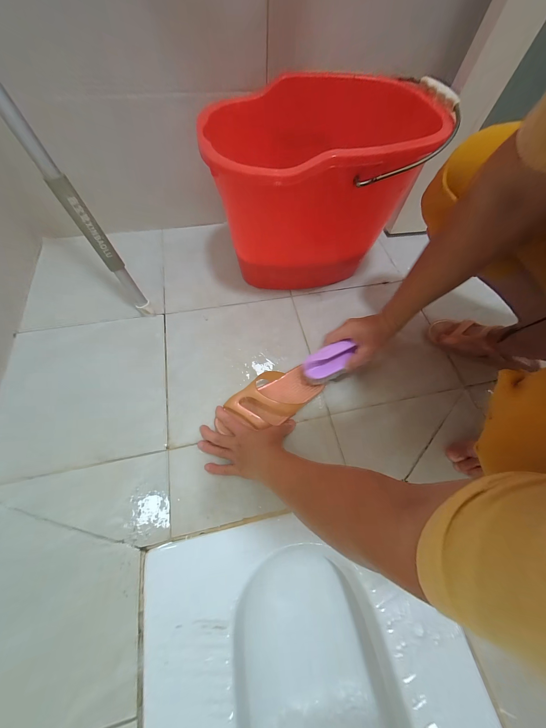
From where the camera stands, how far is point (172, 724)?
0.951 ft

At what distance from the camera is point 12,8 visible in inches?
13.52

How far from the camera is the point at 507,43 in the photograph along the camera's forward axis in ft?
1.273

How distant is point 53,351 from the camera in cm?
51.1

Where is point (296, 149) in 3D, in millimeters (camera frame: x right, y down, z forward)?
(56, -497, 562)

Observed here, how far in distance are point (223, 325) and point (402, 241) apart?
1.916 feet

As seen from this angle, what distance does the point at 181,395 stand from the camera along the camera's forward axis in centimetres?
46.8

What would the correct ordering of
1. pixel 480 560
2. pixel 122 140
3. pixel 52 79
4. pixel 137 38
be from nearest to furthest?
pixel 480 560 < pixel 137 38 < pixel 52 79 < pixel 122 140

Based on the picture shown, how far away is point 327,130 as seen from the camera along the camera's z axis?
532 millimetres

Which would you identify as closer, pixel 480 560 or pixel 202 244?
pixel 480 560

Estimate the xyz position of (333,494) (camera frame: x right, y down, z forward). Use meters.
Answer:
(0.057, 0.123, 0.228)

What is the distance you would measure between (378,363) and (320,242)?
10.74 inches

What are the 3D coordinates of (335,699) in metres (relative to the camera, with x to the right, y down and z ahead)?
(0.102, 0.552, 0.399)

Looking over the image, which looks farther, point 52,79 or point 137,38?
point 52,79

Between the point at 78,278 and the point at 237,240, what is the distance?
0.407 meters

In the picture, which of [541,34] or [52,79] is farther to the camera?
[52,79]

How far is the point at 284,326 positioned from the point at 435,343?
33.8 cm

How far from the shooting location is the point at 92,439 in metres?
0.431

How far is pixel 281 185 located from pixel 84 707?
71.3cm

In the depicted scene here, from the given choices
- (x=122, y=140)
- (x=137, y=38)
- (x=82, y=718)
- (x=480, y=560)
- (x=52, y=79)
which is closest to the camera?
(x=480, y=560)

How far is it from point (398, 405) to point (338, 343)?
0.188 m

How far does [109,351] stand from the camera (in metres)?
0.515

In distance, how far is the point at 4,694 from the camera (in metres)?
0.296
